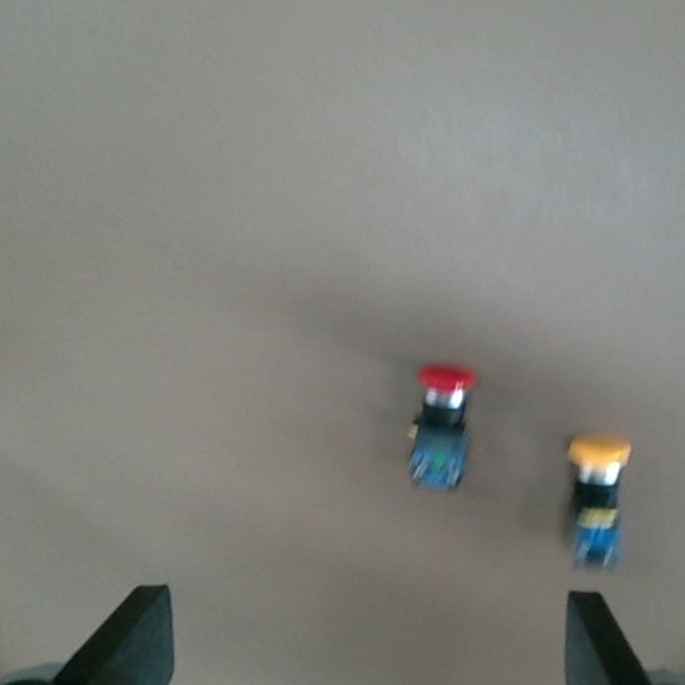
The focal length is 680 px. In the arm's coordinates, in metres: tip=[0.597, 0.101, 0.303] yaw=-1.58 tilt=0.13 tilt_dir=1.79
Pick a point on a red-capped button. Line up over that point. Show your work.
Red-capped button: at (444, 378)
Spot straight below the gripper: (451, 393)
Gap right in the picture ~ -0.005 m
Gap up in the picture ~ 0.010 m
Picture right, in the arm's axes = (cos(yaw), sin(yaw)) = (cos(-1.58), sin(-1.58)) = (-0.009, -1.000)
Picture up, in the arm's axes = (-sin(yaw), cos(yaw)) = (1.000, -0.009)
Move = gap right * picture right + gap up * picture up = -0.005 * (-0.009, -1.000) + 0.010 * (1.000, -0.009) = (0.010, 0.005) m
New position = tip + move = (0.597, 0.101) + (0.010, 0.005) = (0.607, 0.106) m
Length of the move = sqrt(0.010**2 + 0.005**2) = 0.011 m
Lined up before moving (within 0.02 m)? 0.011 < 0.02, so yes
